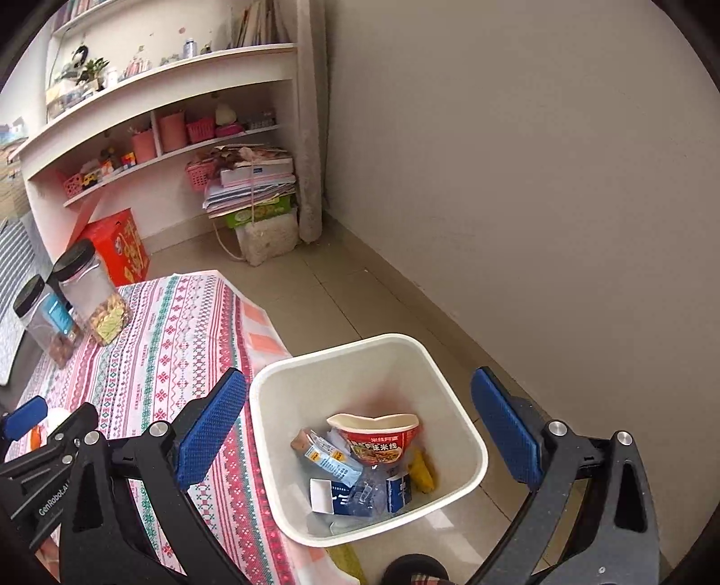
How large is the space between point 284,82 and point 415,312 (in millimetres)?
884

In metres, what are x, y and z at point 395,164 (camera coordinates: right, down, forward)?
(0.089, -0.326, 0.639)

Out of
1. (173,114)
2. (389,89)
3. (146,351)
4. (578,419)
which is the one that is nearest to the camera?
(146,351)

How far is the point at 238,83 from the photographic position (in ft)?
1.921

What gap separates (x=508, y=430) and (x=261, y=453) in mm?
256

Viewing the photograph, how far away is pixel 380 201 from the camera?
2.455 ft

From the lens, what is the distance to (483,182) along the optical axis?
441 millimetres

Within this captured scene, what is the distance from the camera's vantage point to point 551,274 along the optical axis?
14.81 inches

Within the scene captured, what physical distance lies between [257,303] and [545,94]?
2.868ft

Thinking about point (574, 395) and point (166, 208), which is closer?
point (574, 395)

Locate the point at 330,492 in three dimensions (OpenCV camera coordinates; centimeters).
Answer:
(-4.5, 29.5, 33.3)

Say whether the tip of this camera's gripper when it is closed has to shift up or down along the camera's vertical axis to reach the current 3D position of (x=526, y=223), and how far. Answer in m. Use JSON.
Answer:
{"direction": "up", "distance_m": 0.153}

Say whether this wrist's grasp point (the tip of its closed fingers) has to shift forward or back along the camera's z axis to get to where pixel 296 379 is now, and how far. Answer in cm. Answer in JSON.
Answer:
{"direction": "forward", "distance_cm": 21.7}

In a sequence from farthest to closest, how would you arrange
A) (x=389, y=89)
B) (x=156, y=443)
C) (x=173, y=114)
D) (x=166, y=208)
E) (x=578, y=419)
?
(x=166, y=208) → (x=173, y=114) → (x=389, y=89) → (x=578, y=419) → (x=156, y=443)

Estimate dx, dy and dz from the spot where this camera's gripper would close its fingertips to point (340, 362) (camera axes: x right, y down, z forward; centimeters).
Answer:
(-2.8, 5.5, 23.0)

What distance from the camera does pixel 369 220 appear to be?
83.3cm

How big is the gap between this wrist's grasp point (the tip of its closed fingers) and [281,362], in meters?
0.231

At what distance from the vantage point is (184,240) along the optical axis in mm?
1136

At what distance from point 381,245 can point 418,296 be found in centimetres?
20.6

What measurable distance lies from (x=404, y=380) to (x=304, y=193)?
73.7 centimetres

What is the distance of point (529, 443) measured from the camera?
61 mm

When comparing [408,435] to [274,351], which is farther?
[274,351]

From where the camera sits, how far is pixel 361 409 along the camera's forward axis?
0.440 m

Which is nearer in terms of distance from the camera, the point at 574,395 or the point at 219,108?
the point at 574,395

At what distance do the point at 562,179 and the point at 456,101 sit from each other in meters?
0.248

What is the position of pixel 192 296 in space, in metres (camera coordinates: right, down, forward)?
(-0.301, 0.005, 0.431)

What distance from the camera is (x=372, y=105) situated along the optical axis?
2.037ft
